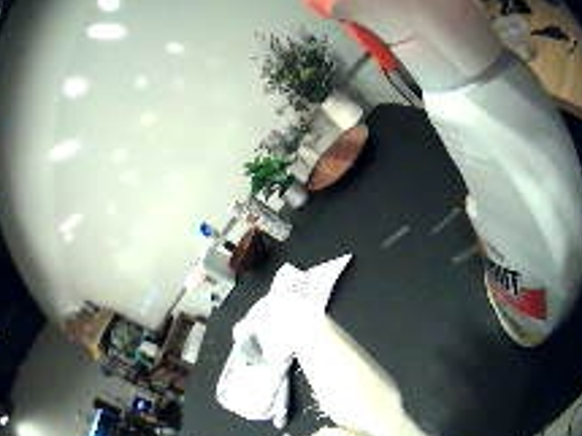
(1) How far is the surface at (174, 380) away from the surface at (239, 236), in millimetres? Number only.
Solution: 1353
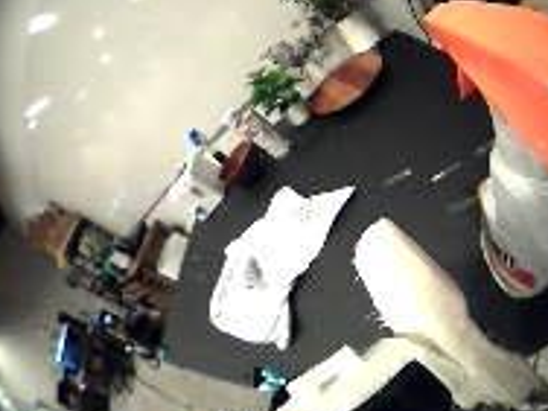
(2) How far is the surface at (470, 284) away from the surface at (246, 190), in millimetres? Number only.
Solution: 695
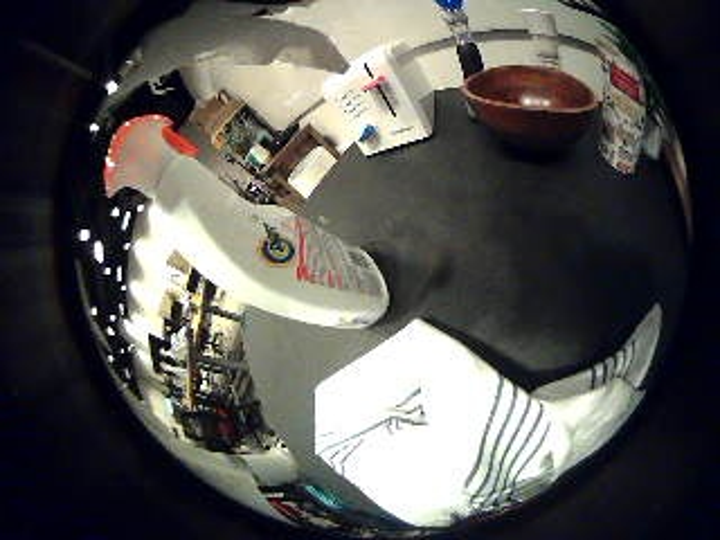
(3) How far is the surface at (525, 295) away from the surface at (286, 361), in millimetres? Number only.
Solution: 337
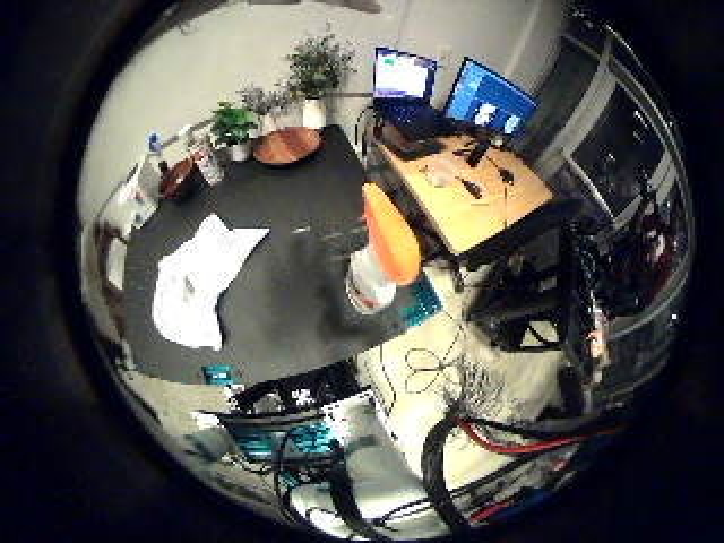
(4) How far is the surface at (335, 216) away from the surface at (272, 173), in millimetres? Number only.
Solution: 298
